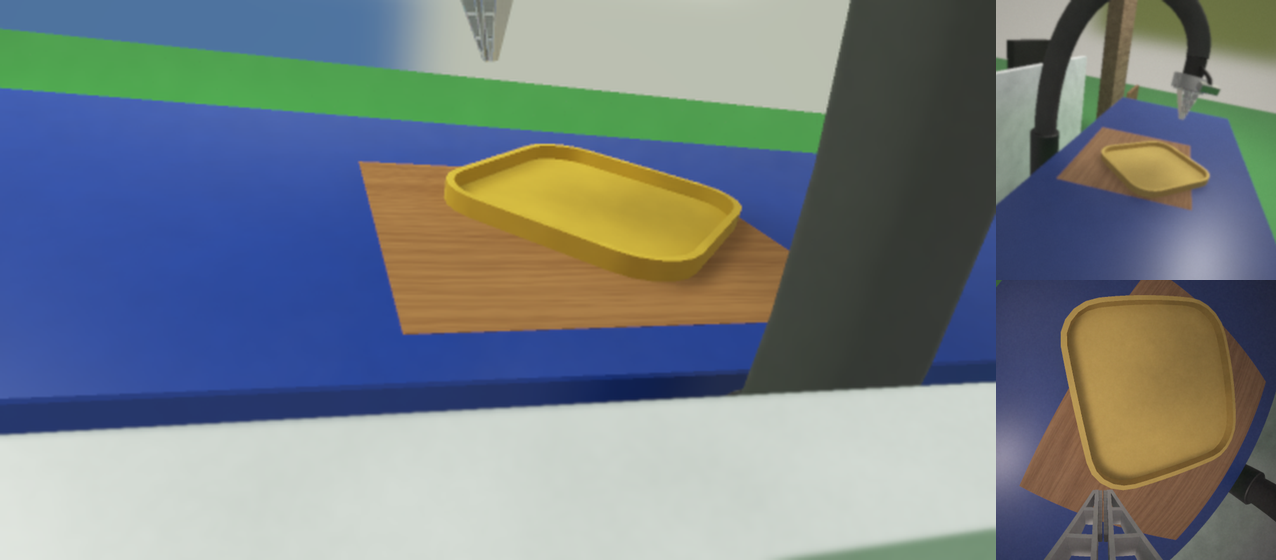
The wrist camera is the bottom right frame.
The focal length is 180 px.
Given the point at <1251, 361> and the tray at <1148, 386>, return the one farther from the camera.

point at <1251, 361>

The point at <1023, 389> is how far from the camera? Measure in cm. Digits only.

19.1

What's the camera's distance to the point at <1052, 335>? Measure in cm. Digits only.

19.2

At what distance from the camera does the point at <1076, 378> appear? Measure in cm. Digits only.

20.9

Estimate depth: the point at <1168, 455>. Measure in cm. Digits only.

27.0

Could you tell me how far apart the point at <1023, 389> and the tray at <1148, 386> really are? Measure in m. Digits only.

0.168

